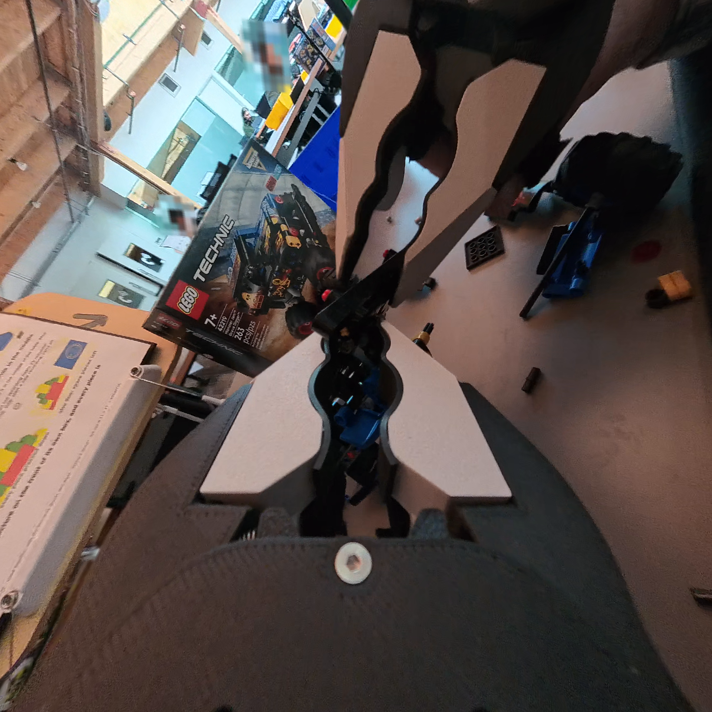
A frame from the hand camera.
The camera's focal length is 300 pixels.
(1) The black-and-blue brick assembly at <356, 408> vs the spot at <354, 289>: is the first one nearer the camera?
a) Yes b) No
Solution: b) No
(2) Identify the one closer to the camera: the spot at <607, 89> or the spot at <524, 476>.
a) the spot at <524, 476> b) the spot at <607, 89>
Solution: a) the spot at <524, 476>
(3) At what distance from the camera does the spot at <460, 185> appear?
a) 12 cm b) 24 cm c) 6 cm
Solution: a) 12 cm
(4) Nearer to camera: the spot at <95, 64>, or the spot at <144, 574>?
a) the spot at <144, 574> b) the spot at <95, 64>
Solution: a) the spot at <144, 574>
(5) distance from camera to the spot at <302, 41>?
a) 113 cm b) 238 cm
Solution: b) 238 cm
